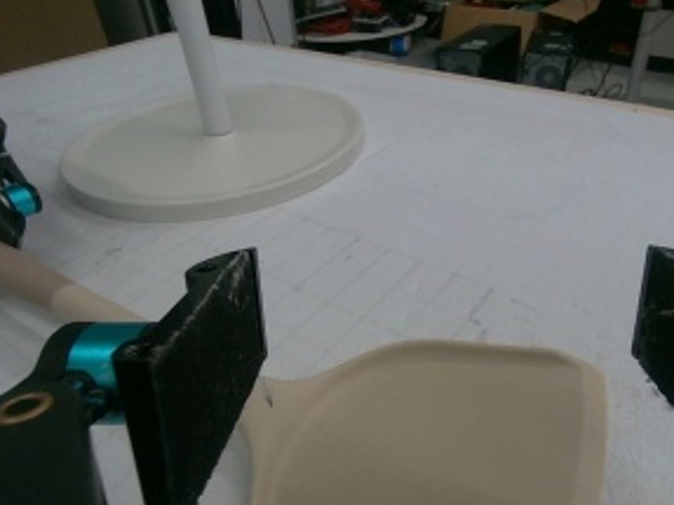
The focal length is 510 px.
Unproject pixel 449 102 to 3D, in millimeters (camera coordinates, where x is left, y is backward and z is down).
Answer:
(-98, -433, -130)

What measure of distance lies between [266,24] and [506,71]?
125.5cm

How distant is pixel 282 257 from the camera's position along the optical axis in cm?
26.4

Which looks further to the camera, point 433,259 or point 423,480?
point 433,259

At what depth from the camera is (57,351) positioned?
8.0cm

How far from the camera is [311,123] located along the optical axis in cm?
37.9

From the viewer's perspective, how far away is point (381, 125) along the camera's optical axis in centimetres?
39.7

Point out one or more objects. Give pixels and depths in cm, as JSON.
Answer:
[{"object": "blade", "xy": [428, 445], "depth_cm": 16.0}]

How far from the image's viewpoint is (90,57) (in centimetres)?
64.2

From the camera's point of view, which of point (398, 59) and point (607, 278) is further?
point (398, 59)

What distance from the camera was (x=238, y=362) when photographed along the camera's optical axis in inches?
3.56

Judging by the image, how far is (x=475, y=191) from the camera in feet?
0.993

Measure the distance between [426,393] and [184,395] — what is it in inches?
4.69

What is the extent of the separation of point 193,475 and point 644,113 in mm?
428

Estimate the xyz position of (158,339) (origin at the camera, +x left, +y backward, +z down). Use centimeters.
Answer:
(2.3, -7.0, 1.2)

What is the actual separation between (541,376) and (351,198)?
167 mm

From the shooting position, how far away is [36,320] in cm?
24.2

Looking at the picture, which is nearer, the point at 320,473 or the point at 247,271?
the point at 247,271
